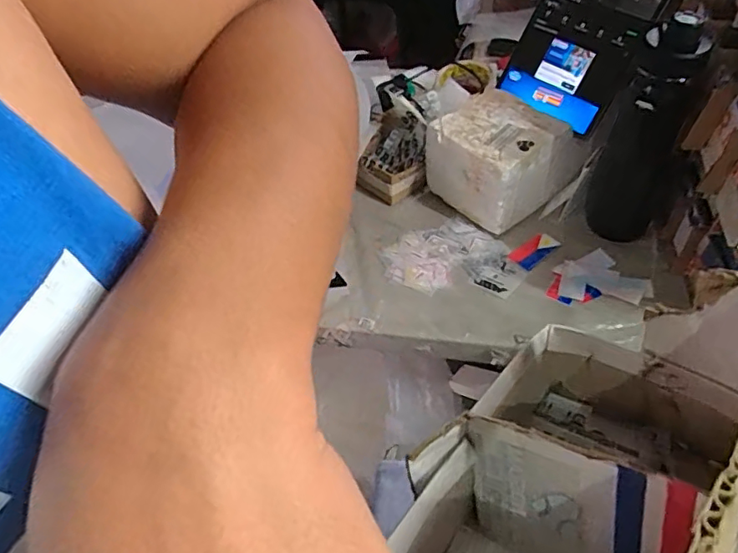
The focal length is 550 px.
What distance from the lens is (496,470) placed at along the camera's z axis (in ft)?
0.791

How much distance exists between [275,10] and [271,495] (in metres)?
0.196

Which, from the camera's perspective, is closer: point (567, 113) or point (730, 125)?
point (730, 125)

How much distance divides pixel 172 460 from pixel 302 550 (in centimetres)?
3.8

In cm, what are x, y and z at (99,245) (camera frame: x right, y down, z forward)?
(-7.5, -0.9, 16.1)

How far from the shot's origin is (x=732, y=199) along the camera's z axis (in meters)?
0.482

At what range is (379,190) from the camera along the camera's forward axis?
2.547ft

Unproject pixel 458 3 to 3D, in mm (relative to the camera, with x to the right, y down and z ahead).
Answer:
(233, -704, 1405)

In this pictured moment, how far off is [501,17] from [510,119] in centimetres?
54.8

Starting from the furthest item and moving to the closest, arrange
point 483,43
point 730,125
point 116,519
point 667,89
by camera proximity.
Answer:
point 483,43 → point 667,89 → point 730,125 → point 116,519

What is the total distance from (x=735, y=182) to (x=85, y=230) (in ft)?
1.726

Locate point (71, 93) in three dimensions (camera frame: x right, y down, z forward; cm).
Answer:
(-9.4, -5.8, 18.3)

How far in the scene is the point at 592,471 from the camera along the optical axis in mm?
205

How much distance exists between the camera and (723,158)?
494 mm

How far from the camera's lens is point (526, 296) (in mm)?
645

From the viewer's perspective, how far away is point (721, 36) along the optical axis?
1.839 feet

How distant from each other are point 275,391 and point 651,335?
0.182 metres

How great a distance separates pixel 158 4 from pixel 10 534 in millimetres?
176

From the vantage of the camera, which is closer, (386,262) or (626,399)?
(626,399)

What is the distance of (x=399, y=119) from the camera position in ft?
2.630

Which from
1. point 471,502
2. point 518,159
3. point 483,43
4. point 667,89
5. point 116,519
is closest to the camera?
point 116,519

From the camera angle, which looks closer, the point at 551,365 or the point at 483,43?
the point at 551,365

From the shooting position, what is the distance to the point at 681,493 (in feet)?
0.594
